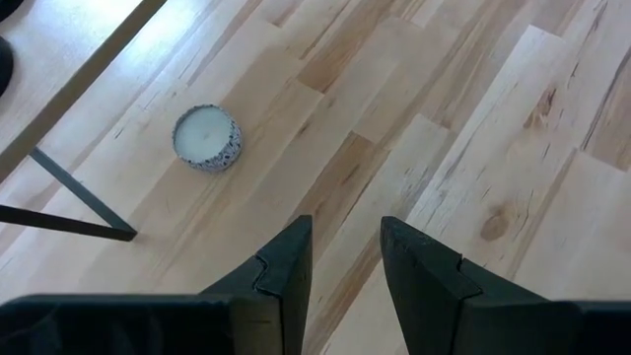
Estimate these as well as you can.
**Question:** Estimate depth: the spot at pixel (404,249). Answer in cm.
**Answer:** The depth is 8 cm.

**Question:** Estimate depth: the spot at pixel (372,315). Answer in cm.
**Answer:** The depth is 27 cm.

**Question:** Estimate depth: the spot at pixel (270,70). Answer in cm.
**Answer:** The depth is 34 cm.

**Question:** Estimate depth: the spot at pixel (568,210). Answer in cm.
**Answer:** The depth is 27 cm.

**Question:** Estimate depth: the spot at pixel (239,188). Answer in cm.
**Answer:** The depth is 31 cm.

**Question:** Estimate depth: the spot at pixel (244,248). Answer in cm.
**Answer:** The depth is 29 cm.

